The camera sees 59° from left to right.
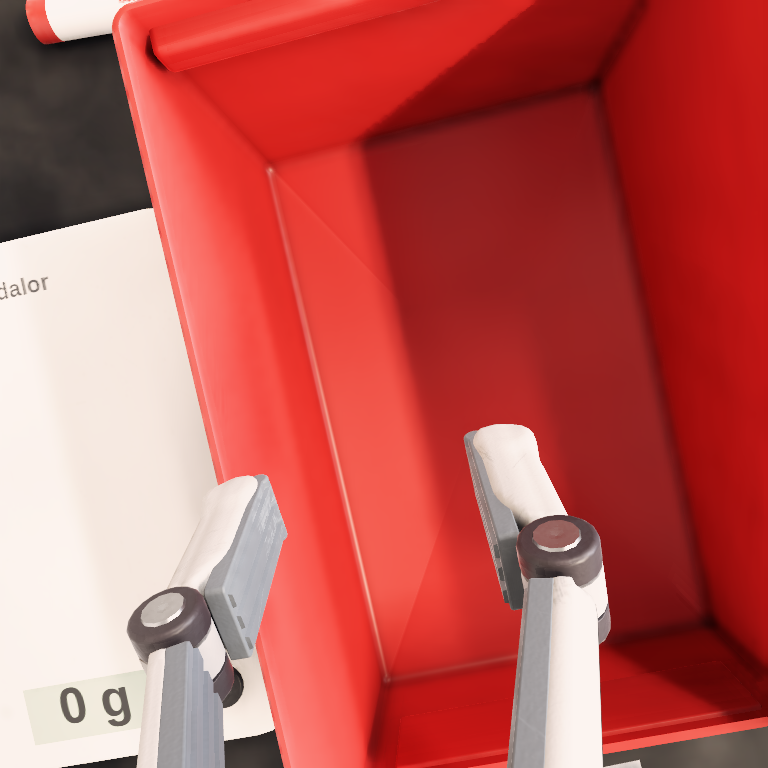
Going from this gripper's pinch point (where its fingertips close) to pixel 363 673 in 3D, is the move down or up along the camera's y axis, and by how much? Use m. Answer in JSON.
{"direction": "down", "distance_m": 0.083}

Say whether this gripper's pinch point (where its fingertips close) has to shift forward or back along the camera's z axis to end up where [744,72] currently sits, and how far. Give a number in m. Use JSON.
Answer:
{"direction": "forward", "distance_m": 0.039}

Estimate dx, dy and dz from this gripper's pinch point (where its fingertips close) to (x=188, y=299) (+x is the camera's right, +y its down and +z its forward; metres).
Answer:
(-0.045, -0.047, 0.038)

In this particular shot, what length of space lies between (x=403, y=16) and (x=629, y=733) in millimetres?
229

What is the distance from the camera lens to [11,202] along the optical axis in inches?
11.59

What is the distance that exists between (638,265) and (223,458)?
0.186 metres

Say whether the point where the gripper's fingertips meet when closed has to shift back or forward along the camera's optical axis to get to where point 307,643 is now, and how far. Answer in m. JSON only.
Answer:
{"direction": "forward", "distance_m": 0.071}

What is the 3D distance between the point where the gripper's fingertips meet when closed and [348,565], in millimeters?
153

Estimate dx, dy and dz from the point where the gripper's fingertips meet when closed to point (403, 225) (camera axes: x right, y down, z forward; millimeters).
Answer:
(10, -91, 151)

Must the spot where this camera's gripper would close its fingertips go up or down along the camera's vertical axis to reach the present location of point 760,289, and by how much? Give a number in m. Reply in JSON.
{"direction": "up", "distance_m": 0.052}

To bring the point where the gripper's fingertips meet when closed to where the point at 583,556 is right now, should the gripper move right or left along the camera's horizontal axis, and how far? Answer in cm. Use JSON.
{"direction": "right", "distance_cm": 3.0}

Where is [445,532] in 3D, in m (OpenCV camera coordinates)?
(0.026, 0.062, 0.282)

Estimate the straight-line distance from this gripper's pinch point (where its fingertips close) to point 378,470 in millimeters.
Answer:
157

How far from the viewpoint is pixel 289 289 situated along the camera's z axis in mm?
277

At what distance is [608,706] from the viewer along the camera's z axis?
0.234m

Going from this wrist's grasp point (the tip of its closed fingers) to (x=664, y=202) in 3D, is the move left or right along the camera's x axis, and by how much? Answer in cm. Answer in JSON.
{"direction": "right", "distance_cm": 9.8}

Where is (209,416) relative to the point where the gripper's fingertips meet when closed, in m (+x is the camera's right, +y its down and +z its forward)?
(-0.040, -0.019, 0.037)

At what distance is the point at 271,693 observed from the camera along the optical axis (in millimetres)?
166

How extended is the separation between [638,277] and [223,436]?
7.20 inches

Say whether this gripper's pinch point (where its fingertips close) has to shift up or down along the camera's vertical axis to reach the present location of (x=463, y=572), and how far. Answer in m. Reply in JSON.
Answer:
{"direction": "down", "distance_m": 0.052}
